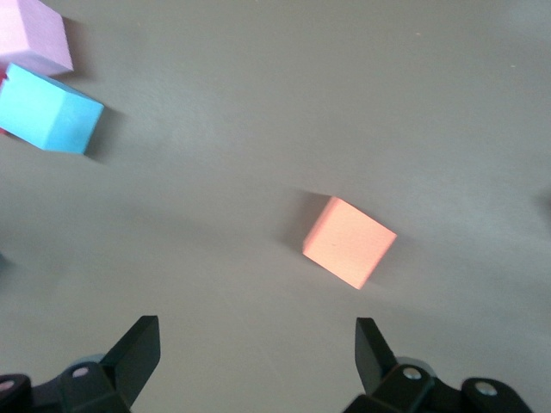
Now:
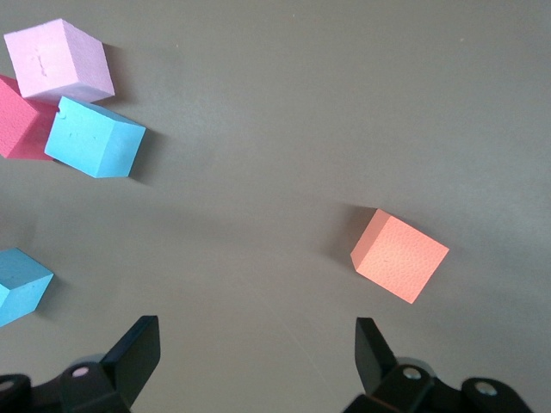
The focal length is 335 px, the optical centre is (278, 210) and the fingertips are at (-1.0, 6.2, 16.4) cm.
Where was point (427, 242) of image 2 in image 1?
[376, 227]
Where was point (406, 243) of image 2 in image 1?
[356, 229]
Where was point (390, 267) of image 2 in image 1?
[337, 250]
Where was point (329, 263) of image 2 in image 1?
[283, 250]
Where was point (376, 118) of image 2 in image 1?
[334, 106]
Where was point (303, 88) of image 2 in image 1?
[263, 73]
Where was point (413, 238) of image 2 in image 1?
[363, 224]
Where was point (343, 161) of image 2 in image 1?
[299, 147]
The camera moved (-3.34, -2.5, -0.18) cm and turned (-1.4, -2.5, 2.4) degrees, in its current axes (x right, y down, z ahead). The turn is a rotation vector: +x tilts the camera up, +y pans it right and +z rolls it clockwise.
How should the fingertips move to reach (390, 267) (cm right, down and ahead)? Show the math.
Match in image 1: (337, 250)
Lens distortion: small
Corrected for the turn = (337, 250) rotated by (1.4, 2.5, -2.4) degrees = (353, 239)
Disparity in x = 353 - 390 = -37 px
Pixels from centre = 353 - 278 = 75 px
Depth = (focal length × move right - pixels from centre × move ahead) / disparity = (335 × (-3.34) - 75 × (-0.18)) / (-37) = (-1118.9 - (-13.5)) / (-37) = -1105.4 / (-37) = 29.9 cm
Right of the camera = (x - centre x) × depth / focal length = (390 - 278) × 29.9 / 335 = 10.0 cm
Down from the camera = (y - centre y) × depth / focal length = (267 - 210) × 29.9 / 335 = 5.1 cm
Offset = (right, down, depth) - fingertips = (10.0, 5.1, 29.9) - (-1.0, 6.2, 16.4) = (11.0, -1.1, 13.5) cm
Would the fingertips close on that exact spot? no
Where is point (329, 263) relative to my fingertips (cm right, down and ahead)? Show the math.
Match in image 1: (283, 250)
Lens distortion: small
Corrected for the turn = (283, 250) rotated by (1.4, 2.5, -2.4) degrees = (299, 241)
Disparity in x = 299 - 329 = -30 px
Pixels from centre = 299 - 278 = 21 px
Depth = (focal length × move right - pixels from centre × move ahead) / disparity = (335 × (-3.34) - 21 × (-0.18)) / (-30) = (-1118.9 - (-3.78)) / (-30) = -1115.12 / (-30) = 37.2 cm
Right of the camera = (x - centre x) × depth / focal length = (329 - 278) × 37.2 / 335 = 5.7 cm
Down from the camera = (y - centre y) × depth / focal length = (263 - 210) × 37.2 / 335 = 5.9 cm
Offset = (right, down, depth) - fingertips = (5.7, 5.9, 37.2) - (-1.0, 6.2, 16.4) = (6.7, -0.3, 20.8) cm
Would the fingertips close on that exact spot? no
